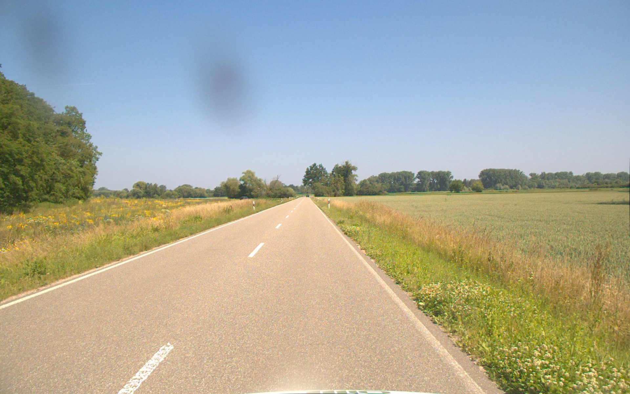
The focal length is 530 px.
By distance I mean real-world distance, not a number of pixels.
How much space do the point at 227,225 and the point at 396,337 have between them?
2212 centimetres

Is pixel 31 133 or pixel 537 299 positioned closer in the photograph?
pixel 537 299

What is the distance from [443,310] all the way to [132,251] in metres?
9.75

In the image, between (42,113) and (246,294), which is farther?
(42,113)

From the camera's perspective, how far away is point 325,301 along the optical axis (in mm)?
7757

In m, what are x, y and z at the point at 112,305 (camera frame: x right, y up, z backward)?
(-2.94, -1.50, -7.49)

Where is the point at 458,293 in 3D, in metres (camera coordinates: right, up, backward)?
(1.85, -1.26, -7.07)

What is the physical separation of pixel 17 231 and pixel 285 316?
3563cm

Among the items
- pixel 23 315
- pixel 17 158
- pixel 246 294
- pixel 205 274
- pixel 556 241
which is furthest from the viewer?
pixel 17 158

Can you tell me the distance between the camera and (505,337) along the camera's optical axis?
5501 millimetres

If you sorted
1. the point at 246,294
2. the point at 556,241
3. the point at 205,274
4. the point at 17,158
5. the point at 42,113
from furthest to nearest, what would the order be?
the point at 42,113
the point at 17,158
the point at 556,241
the point at 205,274
the point at 246,294

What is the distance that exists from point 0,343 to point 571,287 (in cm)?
678

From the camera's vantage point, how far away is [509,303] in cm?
679

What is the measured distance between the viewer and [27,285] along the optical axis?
8945 mm

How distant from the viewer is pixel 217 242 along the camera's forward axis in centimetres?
1760

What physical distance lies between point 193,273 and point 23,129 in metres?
61.2

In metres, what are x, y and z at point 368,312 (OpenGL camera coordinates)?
(0.64, -1.50, -7.01)

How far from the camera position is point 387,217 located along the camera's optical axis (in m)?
25.2

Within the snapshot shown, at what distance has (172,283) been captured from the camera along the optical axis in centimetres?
935

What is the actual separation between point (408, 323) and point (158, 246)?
1166cm

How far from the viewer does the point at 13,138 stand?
55075 millimetres

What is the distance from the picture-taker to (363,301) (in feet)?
25.4

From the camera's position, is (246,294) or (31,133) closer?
(246,294)
